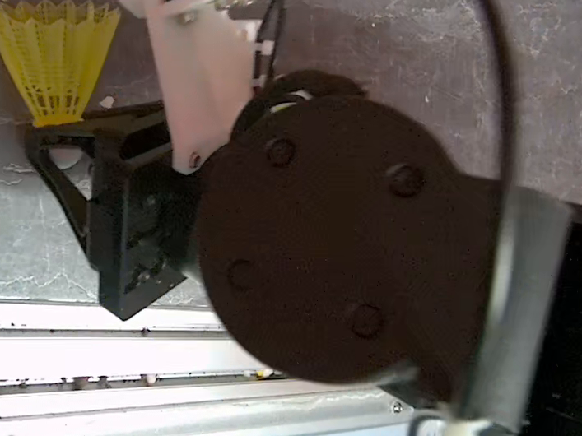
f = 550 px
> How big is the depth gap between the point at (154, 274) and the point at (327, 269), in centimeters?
9.2 centimeters
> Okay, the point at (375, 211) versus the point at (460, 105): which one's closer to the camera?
the point at (375, 211)
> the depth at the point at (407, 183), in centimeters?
13.0 centimeters
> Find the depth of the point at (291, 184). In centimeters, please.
13.2 centimeters
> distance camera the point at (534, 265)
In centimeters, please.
12.9 centimeters
